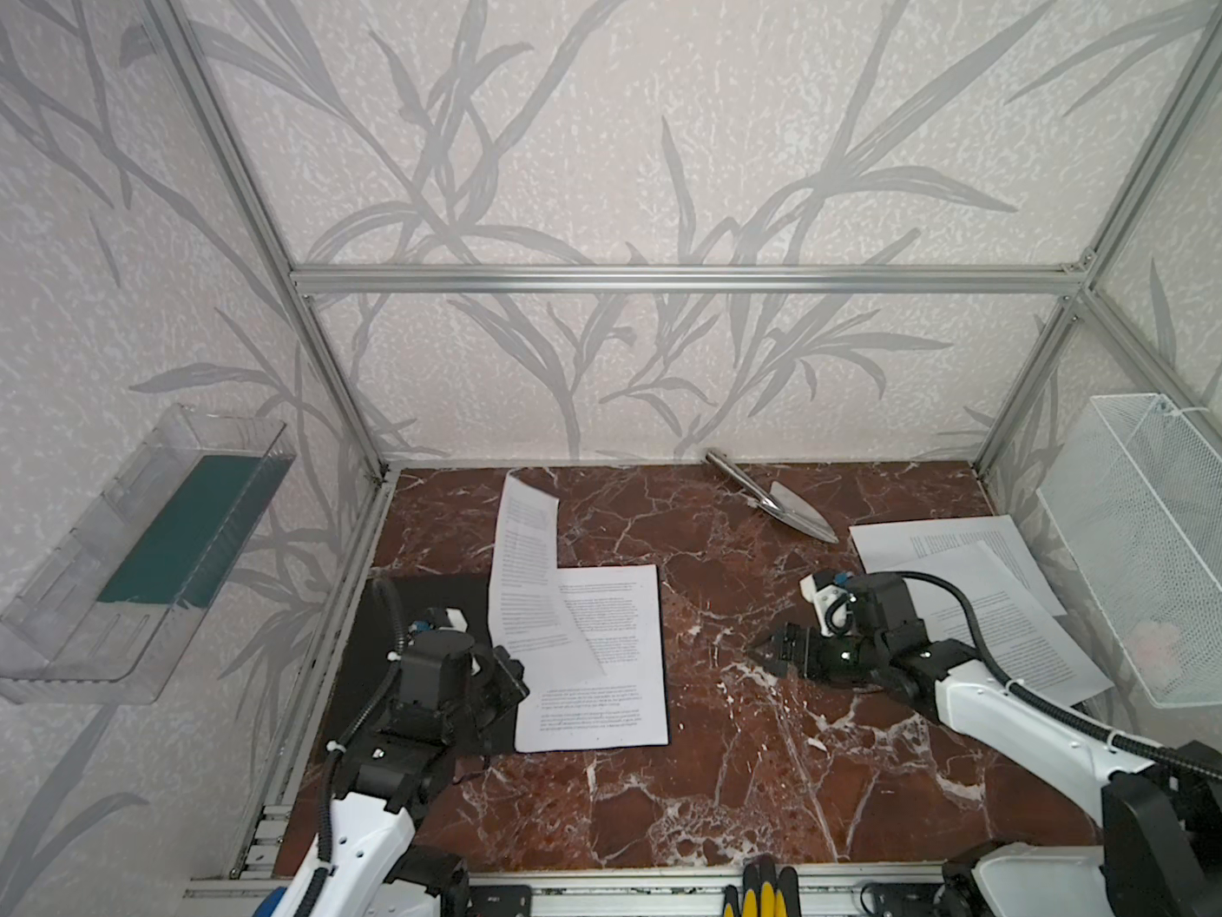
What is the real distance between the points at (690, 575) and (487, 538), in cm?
36.5
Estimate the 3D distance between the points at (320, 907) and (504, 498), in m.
0.48
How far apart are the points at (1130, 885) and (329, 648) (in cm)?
102.5
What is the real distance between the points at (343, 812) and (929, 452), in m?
1.17
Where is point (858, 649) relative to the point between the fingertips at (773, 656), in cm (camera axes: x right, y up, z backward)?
7.9, 3.3, 11.7
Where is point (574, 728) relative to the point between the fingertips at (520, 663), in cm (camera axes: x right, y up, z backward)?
5.9, -11.0, -8.9
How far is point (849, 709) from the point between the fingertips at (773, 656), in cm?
16.0
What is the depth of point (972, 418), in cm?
120.8
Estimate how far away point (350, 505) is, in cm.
119.9
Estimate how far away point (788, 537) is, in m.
1.13
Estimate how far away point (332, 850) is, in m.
0.49
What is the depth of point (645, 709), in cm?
92.1
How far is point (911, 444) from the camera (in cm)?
126.7
